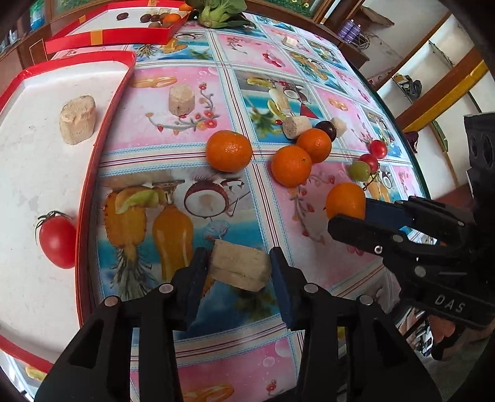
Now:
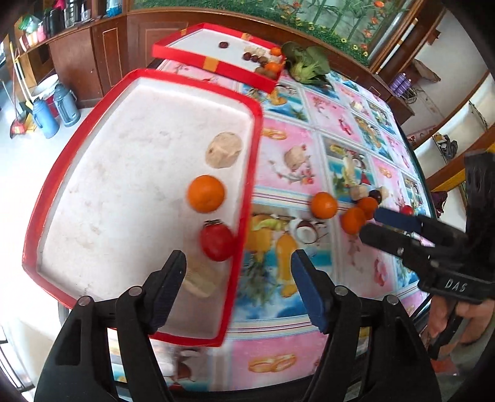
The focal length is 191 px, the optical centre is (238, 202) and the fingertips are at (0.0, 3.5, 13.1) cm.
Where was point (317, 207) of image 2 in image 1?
[212, 154]
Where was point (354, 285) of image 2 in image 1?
[313, 267]
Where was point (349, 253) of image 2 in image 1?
[294, 218]
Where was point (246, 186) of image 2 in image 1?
[93, 155]
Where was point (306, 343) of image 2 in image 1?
[243, 368]
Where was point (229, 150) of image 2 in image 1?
[73, 116]
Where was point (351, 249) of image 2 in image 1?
[298, 211]
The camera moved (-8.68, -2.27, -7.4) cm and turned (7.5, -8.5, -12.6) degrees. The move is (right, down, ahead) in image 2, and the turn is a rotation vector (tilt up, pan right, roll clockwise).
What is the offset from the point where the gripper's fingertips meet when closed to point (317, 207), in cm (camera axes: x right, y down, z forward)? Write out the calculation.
Match in image 1: (212, 154)
Lens distortion: too large to triangulate
Estimated depth ≈ 21.2 cm
Right of the camera ≈ 9.4 cm
Down from the camera ≈ 0.5 cm
From the fingertips = (right, down, depth) − fingertips = (9.4, 0.5, 21.2) − (0.0, 3.5, 13.1) = (9.4, -3.0, 8.1) cm
If I closed now, would that point be between the fingertips? no
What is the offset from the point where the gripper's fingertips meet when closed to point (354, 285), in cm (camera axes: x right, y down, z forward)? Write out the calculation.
Match in image 1: (313, 267)
Lens distortion: too large to triangulate
Estimated depth ≈ 20.3 cm
Right of the camera ≈ 15.5 cm
Down from the camera ≈ 11.1 cm
From the fingertips = (right, down, depth) − fingertips = (15.5, 11.1, 20.3) − (0.0, 3.5, 13.1) = (15.5, 7.6, 7.2) cm
If I closed now, would that point be between the fingertips? no
